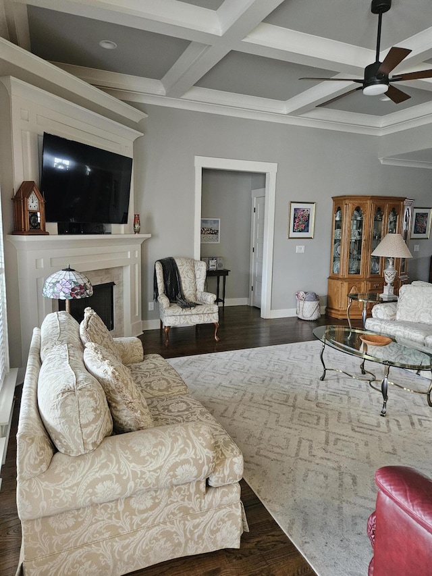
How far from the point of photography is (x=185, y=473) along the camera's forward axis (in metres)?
1.65

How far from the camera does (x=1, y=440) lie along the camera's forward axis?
8.16 ft

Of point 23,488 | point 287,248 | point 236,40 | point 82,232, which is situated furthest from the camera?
point 287,248

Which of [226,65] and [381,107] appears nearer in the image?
[226,65]

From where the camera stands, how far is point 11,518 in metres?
2.06

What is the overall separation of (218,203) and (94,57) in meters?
3.29

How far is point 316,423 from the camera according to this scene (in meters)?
3.11

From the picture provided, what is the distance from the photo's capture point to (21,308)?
11.4 ft

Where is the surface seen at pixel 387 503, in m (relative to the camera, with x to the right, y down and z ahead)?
(0.60, 0.76, 1.39)

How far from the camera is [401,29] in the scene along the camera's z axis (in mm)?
3605

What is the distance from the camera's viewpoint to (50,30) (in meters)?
3.66

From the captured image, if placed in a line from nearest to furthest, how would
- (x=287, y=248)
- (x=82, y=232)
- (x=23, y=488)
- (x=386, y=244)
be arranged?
(x=23, y=488), (x=82, y=232), (x=386, y=244), (x=287, y=248)

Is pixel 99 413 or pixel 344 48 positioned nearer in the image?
pixel 99 413

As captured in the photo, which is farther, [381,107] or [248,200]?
[248,200]

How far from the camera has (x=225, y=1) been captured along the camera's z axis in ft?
10.5

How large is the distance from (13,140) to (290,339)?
3.92 meters

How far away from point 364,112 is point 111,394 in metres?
6.27

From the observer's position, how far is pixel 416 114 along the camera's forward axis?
603 centimetres

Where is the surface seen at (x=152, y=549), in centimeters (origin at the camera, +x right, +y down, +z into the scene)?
(-27, 113, 172)

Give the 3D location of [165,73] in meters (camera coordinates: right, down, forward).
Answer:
(-0.60, -2.55, 4.70)

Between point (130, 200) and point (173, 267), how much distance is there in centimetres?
105

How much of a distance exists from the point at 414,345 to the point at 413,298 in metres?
1.09

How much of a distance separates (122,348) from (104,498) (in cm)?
149
